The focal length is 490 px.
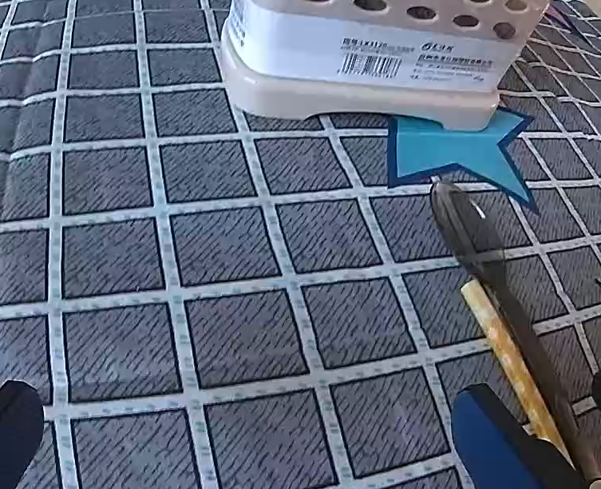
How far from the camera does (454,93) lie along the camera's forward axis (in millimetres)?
244

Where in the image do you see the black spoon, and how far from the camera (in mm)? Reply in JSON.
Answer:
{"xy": [504, 280], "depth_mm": 207}

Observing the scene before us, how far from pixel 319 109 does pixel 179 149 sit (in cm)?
7.2

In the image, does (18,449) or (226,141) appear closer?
(18,449)

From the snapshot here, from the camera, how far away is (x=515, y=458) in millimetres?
80

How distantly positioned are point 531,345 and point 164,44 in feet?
0.797

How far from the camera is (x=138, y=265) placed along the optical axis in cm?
17.5

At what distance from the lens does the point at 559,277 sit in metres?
0.217

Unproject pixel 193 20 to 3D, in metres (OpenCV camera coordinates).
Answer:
(-0.063, -0.138, 0.275)

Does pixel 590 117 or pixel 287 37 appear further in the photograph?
pixel 590 117

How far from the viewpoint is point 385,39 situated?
20.8 cm

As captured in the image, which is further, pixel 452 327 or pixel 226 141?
pixel 226 141

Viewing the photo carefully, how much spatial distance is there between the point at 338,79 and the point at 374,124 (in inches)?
1.36

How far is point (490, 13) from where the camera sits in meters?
0.201

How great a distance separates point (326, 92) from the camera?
8.96 inches

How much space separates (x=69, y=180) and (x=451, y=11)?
0.184 metres

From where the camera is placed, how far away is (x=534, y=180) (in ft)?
0.831

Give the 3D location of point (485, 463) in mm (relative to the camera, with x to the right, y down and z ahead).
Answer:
(40, 45, 91)
